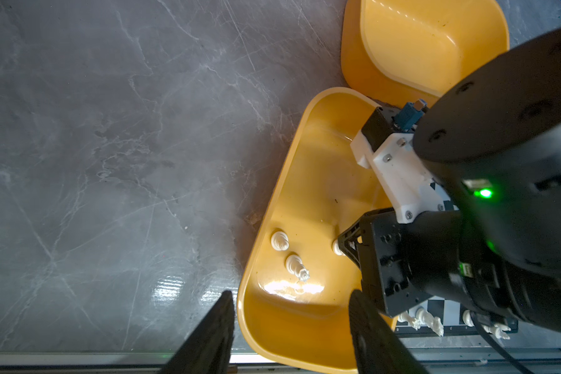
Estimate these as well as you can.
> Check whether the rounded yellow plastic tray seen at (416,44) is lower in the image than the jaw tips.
no
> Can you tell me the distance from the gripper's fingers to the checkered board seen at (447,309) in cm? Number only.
32.5
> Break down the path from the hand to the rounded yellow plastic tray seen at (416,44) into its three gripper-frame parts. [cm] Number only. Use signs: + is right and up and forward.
19.7, 12.0, 32.0
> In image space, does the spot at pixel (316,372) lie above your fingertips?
no
